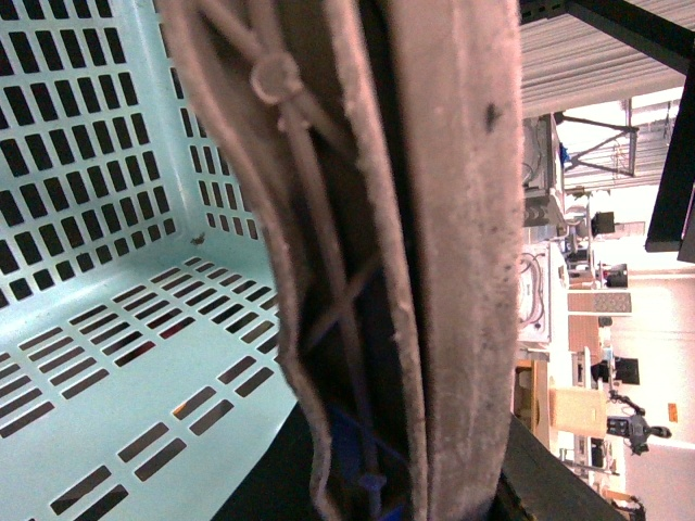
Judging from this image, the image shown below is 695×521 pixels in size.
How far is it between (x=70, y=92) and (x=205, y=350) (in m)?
0.18

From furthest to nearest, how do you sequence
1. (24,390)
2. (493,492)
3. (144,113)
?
(144,113)
(24,390)
(493,492)

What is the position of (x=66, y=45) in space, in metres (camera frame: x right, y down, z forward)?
(-0.170, -0.134, 0.261)

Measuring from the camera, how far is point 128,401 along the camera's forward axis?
236 mm

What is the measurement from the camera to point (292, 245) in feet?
0.27

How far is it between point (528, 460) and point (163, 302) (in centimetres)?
28.6

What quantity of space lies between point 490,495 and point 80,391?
247 millimetres

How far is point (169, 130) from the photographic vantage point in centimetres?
32.1

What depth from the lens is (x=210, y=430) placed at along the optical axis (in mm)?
215

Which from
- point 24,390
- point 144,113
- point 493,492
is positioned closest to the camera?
point 493,492

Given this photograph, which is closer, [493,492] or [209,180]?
[493,492]

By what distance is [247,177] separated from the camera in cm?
7.8

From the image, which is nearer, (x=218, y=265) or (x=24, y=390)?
(x=24, y=390)

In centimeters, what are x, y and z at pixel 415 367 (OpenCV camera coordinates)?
(1.2, 1.8, 7.6)

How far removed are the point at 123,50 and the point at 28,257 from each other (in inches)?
5.92

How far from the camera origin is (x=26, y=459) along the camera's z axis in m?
0.21

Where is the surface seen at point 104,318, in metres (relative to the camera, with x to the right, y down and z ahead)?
(-0.169, 0.037, 0.300)

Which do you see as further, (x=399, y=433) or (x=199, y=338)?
(x=199, y=338)

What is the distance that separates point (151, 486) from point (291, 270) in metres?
0.17

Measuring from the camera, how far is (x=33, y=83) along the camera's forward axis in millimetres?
256

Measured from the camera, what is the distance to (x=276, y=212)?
0.08 m

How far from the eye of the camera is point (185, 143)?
0.33 m

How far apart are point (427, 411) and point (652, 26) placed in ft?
2.27
